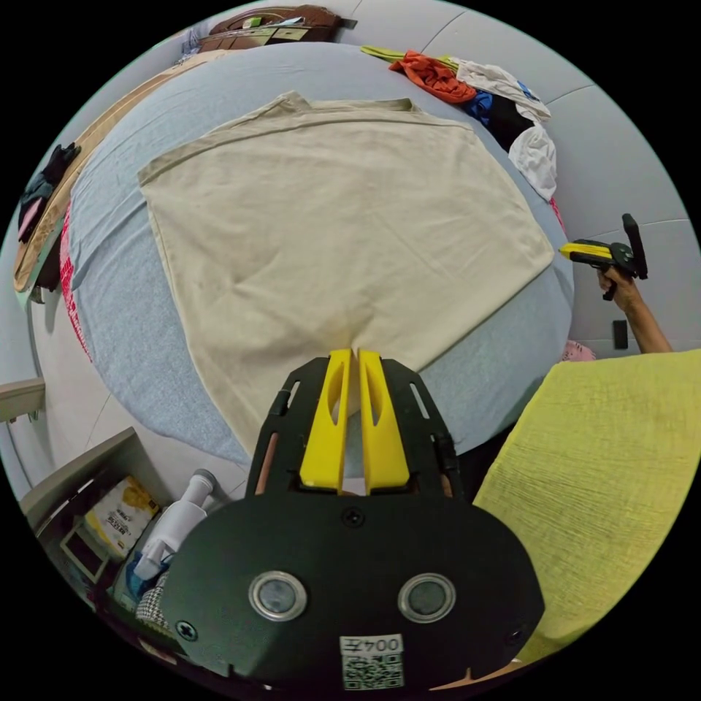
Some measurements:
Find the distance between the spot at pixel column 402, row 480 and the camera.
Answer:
Roughly 0.060 metres.
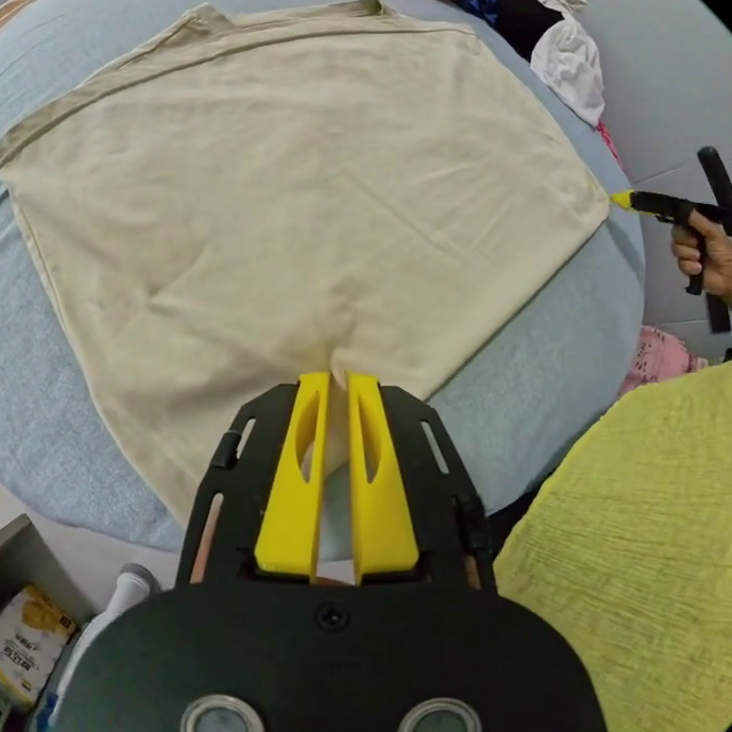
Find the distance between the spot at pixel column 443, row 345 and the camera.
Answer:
Roughly 0.207 metres.
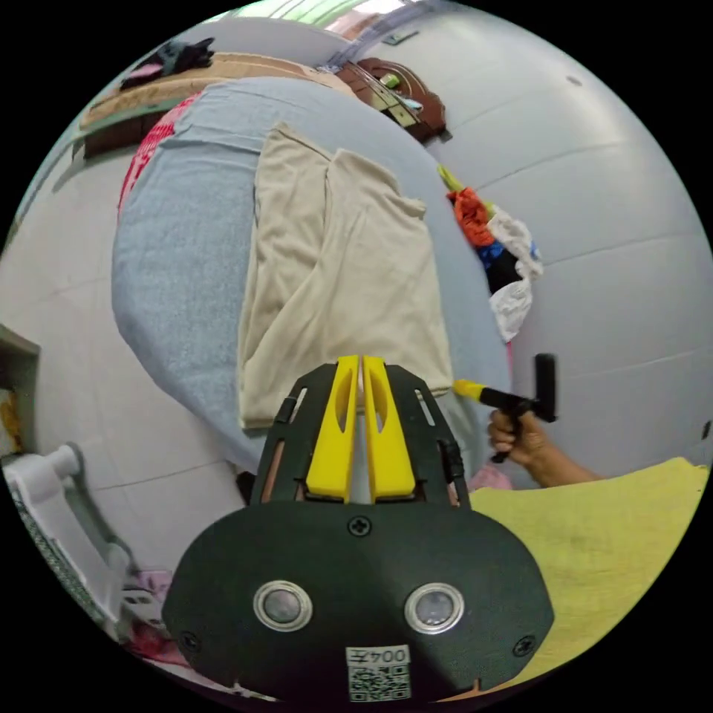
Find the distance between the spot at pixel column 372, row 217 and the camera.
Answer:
Roughly 0.263 metres.
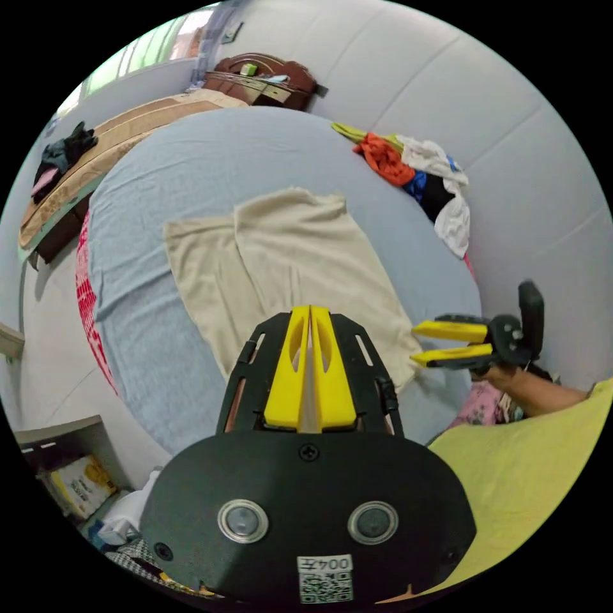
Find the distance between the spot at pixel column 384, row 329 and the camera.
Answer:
Roughly 0.280 metres.
